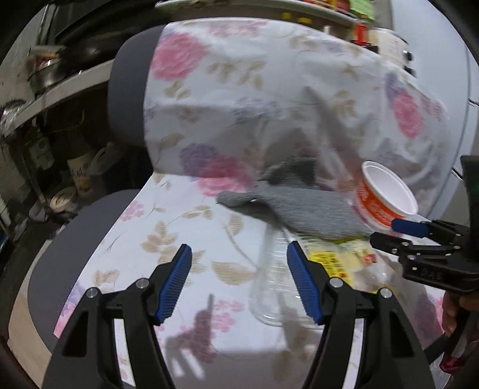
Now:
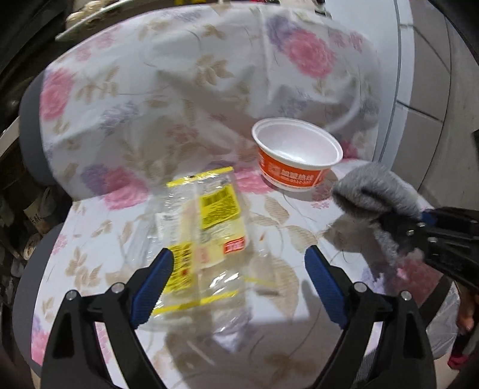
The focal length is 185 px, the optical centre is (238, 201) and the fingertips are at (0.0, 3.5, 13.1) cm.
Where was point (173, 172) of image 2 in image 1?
[282, 181]
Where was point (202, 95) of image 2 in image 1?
[334, 125]
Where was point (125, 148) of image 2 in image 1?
[250, 143]
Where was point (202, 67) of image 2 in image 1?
[339, 100]
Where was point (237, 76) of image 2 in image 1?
[361, 119]
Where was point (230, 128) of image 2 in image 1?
[341, 160]
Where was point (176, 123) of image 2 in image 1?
[307, 139]
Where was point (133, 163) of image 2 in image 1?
[249, 159]
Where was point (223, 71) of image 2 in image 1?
[352, 110]
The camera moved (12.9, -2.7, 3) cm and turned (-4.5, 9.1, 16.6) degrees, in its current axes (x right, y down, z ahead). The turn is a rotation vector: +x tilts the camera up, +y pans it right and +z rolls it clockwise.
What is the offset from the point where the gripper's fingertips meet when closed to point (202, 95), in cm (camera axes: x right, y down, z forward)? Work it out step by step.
Same point in image 1: (334, 125)
Lens distortion: too large to triangulate
Depth ≈ 24.8 cm
Right of the camera ≈ -5.6 cm
Down from the camera ≈ -16.4 cm
Offset = (right, down, depth) − fingertips = (-5.6, -16.4, 24.8) − (0.0, 3.5, 13.1) = (-5.6, -19.9, 11.7) cm
Would closing now pinch that exact spot? no
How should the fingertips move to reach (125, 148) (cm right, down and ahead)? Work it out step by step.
Same point in image 1: (250, 143)
Lens distortion: too large to triangulate
Depth ≈ 25.7 cm
Right of the camera ≈ -18.9 cm
Down from the camera ≈ -8.8 cm
Offset = (right, down, depth) − fingertips = (-18.9, -8.8, 25.7) − (0.0, 3.5, 13.1) = (-18.9, -12.3, 12.6) cm
Would closing now pinch that exact spot? no
